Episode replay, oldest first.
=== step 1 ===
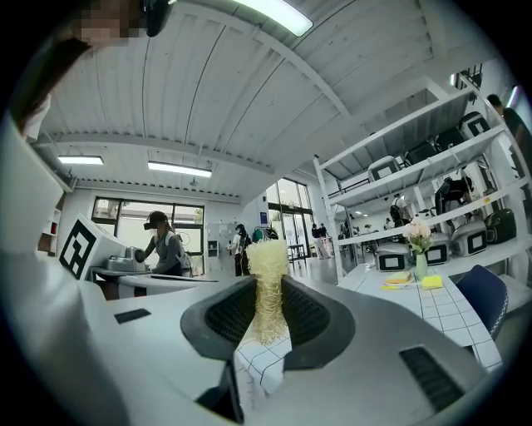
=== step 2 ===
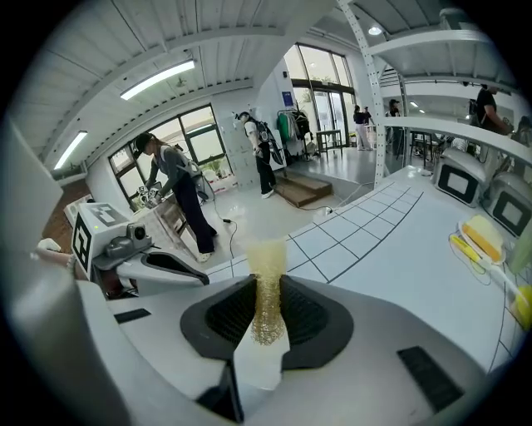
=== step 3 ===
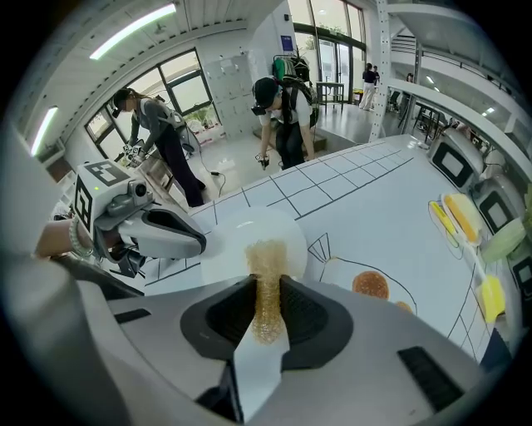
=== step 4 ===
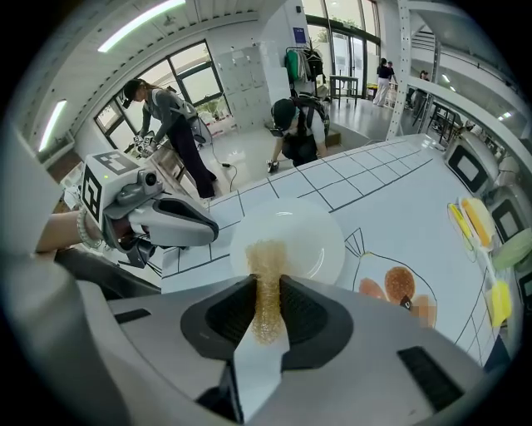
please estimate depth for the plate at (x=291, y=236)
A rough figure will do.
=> Approximately 17 centimeters
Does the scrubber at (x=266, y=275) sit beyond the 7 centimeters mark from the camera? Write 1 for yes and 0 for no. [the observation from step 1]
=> 1
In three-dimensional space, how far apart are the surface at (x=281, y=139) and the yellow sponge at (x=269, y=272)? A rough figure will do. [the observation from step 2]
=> Approximately 376 centimeters
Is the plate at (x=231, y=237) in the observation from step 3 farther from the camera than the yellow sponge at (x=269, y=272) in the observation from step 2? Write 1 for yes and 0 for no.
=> 1
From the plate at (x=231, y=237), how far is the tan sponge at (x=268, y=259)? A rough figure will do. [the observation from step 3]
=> Approximately 11 centimeters
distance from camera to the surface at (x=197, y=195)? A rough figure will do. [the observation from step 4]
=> Approximately 153 centimeters
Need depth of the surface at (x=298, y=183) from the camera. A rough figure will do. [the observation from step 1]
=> Approximately 695 centimeters
